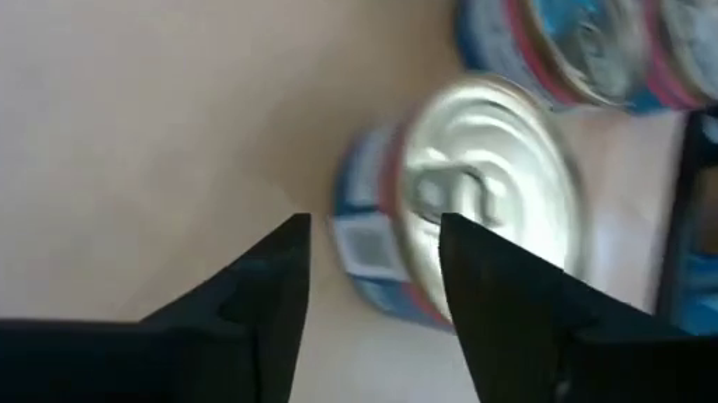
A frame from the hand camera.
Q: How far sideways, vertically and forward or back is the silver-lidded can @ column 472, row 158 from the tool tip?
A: Head 3.5 centimetres right, 0.8 centimetres up and 3.1 centimetres forward.
